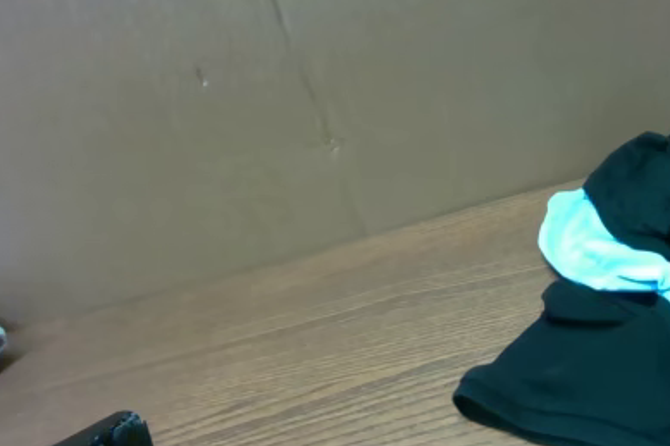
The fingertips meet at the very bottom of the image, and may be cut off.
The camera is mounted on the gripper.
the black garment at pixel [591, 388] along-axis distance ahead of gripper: 19.2cm
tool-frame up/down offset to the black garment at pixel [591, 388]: 14.6cm down
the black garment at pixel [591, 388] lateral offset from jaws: 10.5cm right
